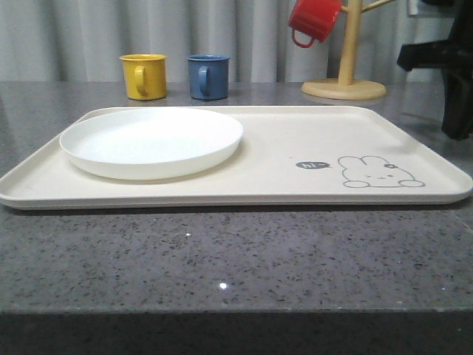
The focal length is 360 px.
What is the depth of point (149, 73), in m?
0.593
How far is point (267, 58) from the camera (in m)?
0.754
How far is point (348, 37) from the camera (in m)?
0.640
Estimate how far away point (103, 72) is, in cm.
76.6
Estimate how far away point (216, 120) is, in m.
0.443
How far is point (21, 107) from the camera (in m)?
0.787
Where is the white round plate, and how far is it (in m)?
(92, 143), 0.403 m
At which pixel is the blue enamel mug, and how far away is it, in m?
(208, 72), 0.587 m
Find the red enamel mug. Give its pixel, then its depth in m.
(315, 18), 0.609 m
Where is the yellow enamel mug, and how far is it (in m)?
(144, 73), 0.586 m
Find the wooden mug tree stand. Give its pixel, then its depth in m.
(345, 86), 0.665 m
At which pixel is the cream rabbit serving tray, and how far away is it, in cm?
(403, 166), 34.6 cm
